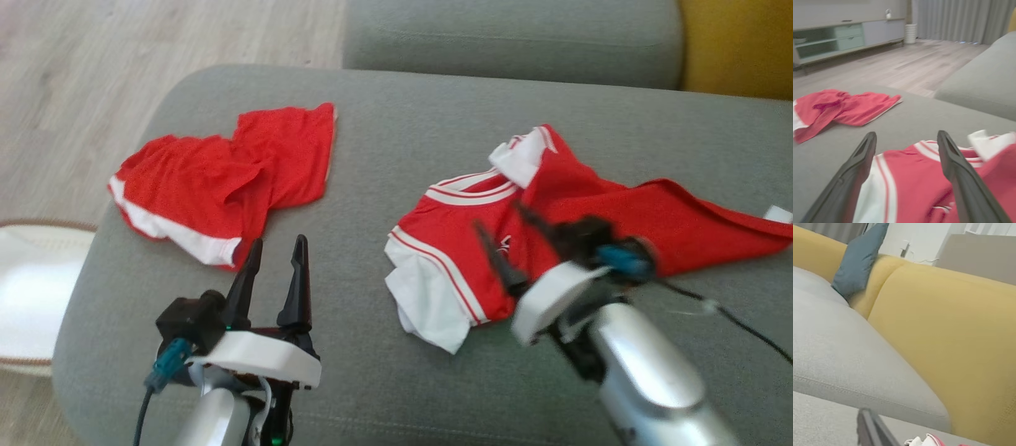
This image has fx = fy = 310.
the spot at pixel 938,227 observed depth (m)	2.158
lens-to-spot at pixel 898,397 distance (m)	0.749
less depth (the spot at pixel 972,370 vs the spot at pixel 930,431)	spot at pixel 930,431
